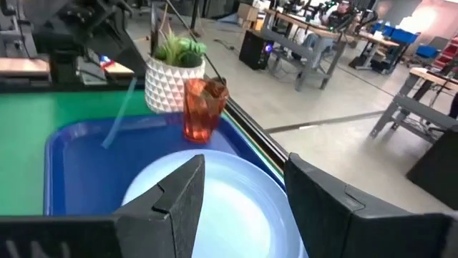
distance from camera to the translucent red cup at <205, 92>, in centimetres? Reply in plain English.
Looking through the camera, the translucent red cup at <205, 92> is about 47.9 centimetres away.

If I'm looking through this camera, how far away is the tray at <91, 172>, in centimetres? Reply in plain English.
The tray at <91, 172> lies at roughly 36.6 centimetres from the camera.

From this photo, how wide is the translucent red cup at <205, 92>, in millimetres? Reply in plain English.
The span of the translucent red cup at <205, 92> from edge to edge is 76 millimetres.

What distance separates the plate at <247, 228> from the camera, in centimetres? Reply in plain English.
The camera is separated from the plate at <247, 228> by 34.7 centimetres.

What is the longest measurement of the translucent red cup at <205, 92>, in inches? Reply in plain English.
Measured end to end, the translucent red cup at <205, 92> is approximately 5.3 inches.

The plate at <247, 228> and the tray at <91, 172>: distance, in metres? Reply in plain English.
Going straight from the plate at <247, 228> to the tray at <91, 172> covers 0.259 metres.

